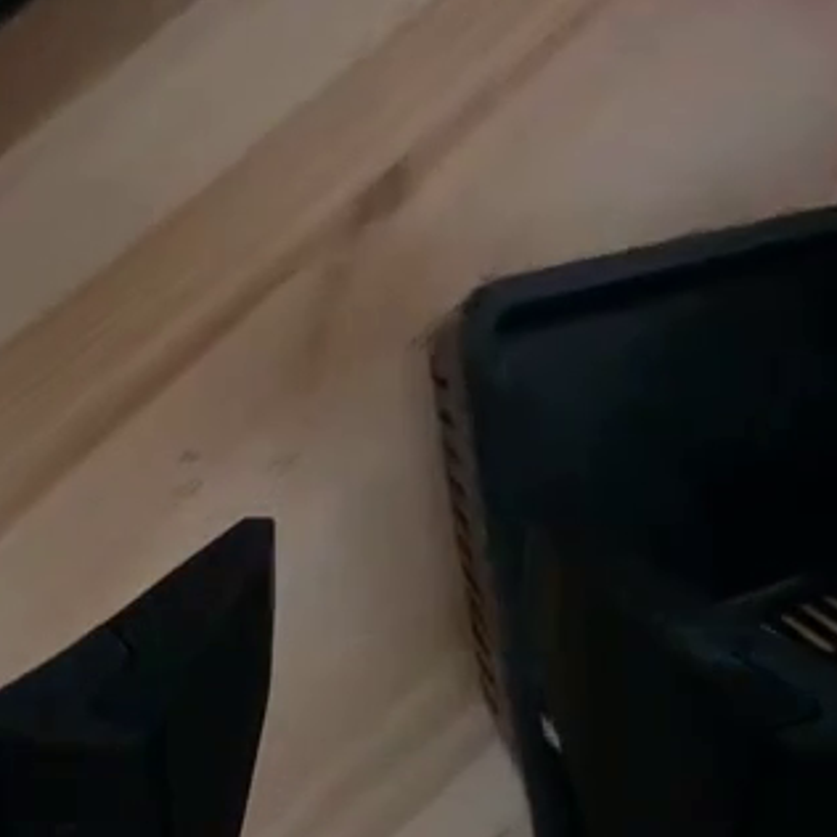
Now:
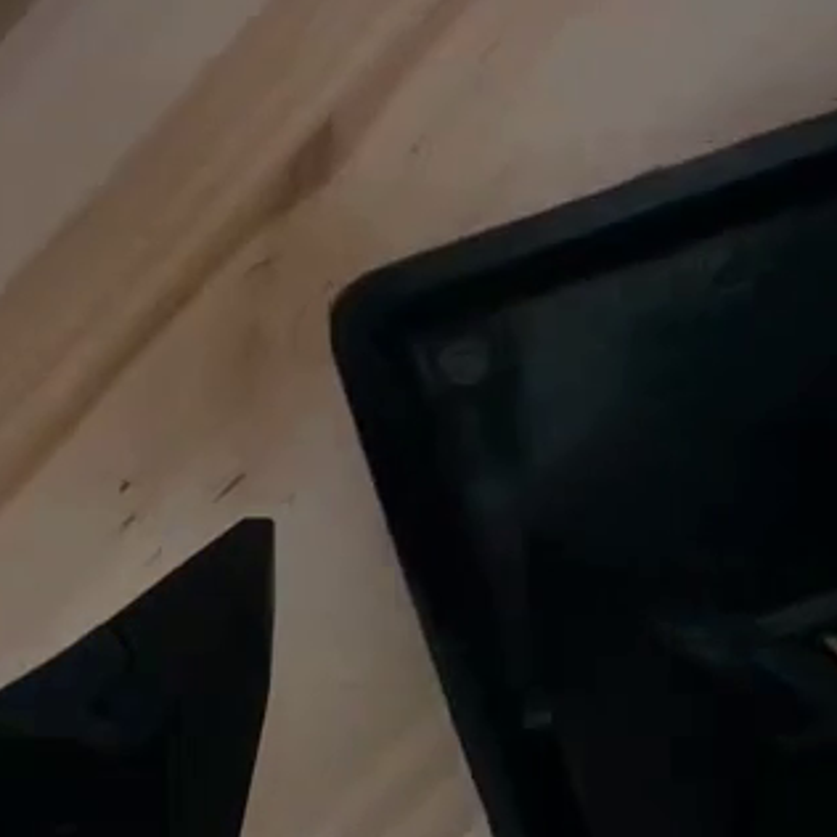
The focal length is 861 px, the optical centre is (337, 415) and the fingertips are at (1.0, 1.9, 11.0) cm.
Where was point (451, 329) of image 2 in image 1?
[508, 341]
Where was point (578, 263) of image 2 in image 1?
[591, 305]
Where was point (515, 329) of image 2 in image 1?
[531, 351]
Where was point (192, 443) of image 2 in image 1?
[255, 424]
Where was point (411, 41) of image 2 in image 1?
[476, 105]
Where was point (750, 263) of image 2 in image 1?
[707, 319]
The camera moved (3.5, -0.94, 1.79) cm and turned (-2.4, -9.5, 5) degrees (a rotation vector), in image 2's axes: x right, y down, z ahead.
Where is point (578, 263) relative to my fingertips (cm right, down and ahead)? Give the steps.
Same point in image 1: (591, 305)
Lens distortion: small
Corrected for the turn = (591, 305) rotated by (2.4, 9.5, -5) degrees = (745, 230)
Disparity in x = 745 − 578 = 167 px
Pixels from centre = 745 − 337 = 408 px
Depth = (focal length × move right − pixels from centre × move ahead) / disparity = (861 × 3.5 − 408 × 1.79) / 167 = (3013.5 − 730.32) / 167 = 2283.18 / 167 = 13.7 cm
Right of the camera = (x − centre x) × depth / focal length = (578 − 337) × 13.7 / 861 = 3.8 cm
Down from the camera = (y − centre y) × depth / focal length = (263 − 415) × 13.7 / 861 = -2.4 cm
Offset = (right, down, depth) − fingertips = (3.8, -2.4, 13.7) − (1.0, 1.9, 11.0) = (2.8, -4.3, 2.7) cm
Would closing now pinch that exact spot? no
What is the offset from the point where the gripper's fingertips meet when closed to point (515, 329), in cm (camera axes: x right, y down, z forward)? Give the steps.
Same point in image 1: (531, 351)
Lens distortion: small
Corrected for the turn = (531, 351) rotated by (2.4, 9.5, -5) degrees = (681, 286)
Disparity in x = 681 − 515 = 166 px
Pixels from centre = 681 − 337 = 344 px
Depth = (focal length × move right − pixels from centre × move ahead) / disparity = (861 × 3.5 − 344 × 1.79) / 166 = (3013.5 − 615.76) / 166 = 2397.74 / 166 = 14.4 cm
Right of the camera = (x − centre x) × depth / focal length = (515 − 337) × 14.4 / 861 = 3.0 cm
Down from the camera = (y − centre y) × depth / focal length = (329 − 415) × 14.4 / 861 = -1.4 cm
Offset = (right, down, depth) − fingertips = (3.0, -1.4, 14.4) − (1.0, 1.9, 11.0) = (2.0, -3.3, 3.4) cm
Would closing now pinch that exact spot? no
